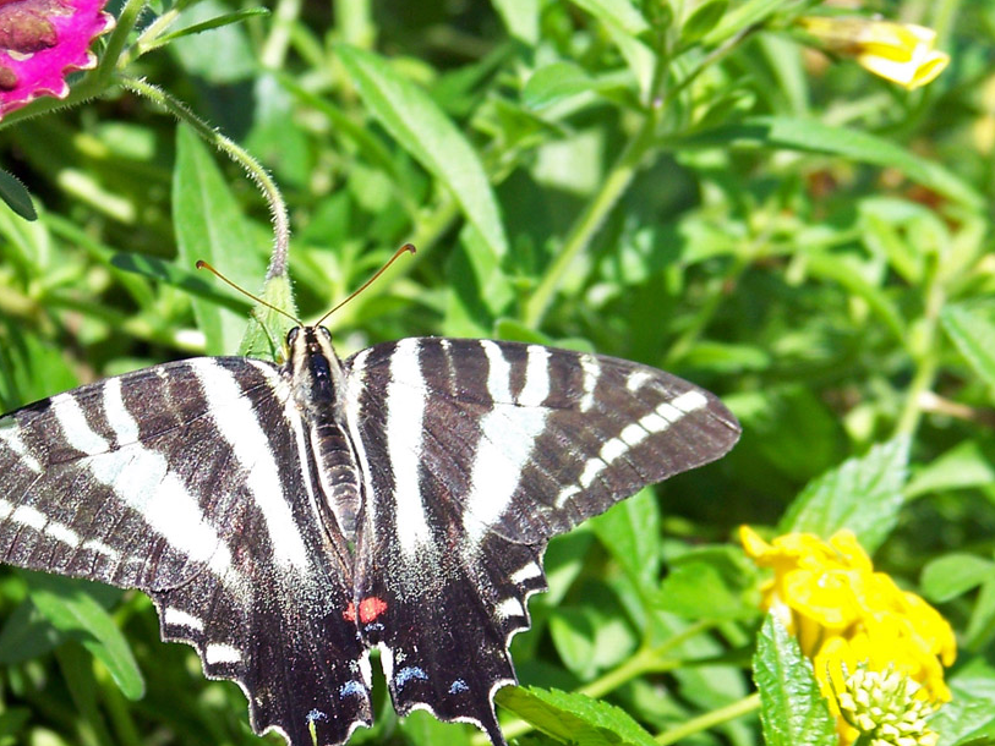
### Find the distance between the green leaf near (837, 146) and the camera. Report lengths in centimeters. Roughly is fine. Tell me briefly.
Somewhere near 22 cm.

### How far away from the viewer does the point at (442, 3) sit? Report lengths in centimeters. Roughly is fine. Tell me briefly.
Looks like 29 cm.

### From this vantage point, how far off is the zebra swallowtail butterfly near (320, 519)? Report lengths in centimeters. Roughly is fine. Answer in a sentence.
I'd say 21 cm.

### Between the point at (755, 457) and the point at (485, 469), which is nearer the lens? Tell me briefly.
The point at (485, 469).

### Distance of the yellow lantana flower cluster near (858, 636) from the lens? Report lengths in centimeters. Roughly is fine. Answer in a sentence.
The depth is 19 cm.

